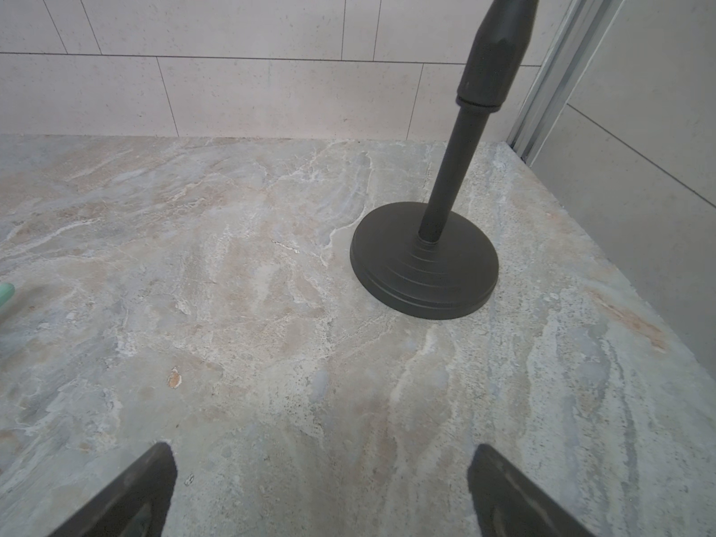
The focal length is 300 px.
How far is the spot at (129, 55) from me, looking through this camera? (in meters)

About 0.315 meters

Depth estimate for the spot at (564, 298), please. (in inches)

About 10.2 inches

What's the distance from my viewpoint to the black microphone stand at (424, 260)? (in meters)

About 0.240 meters

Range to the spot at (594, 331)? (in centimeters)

About 24.0 centimeters

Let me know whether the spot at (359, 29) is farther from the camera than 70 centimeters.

Nope

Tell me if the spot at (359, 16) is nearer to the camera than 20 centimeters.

Nope

